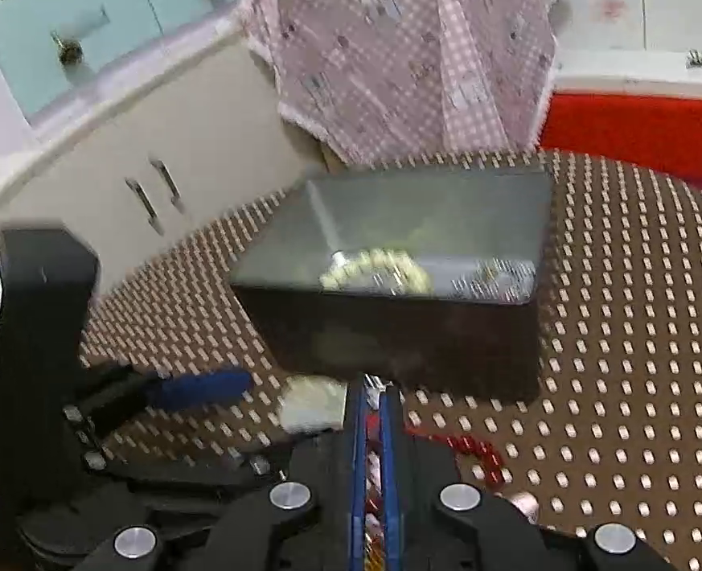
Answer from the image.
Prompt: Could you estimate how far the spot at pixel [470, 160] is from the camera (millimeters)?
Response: Around 382 millimeters

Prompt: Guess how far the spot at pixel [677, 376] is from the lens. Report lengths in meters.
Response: Around 0.192 meters

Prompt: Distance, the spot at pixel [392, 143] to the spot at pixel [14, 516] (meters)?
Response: Around 1.083 meters

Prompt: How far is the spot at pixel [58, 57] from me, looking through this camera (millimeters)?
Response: Around 746 millimeters

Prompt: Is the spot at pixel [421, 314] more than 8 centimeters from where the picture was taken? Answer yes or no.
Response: Yes

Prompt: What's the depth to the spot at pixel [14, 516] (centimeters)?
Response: Around 10.9 centimeters

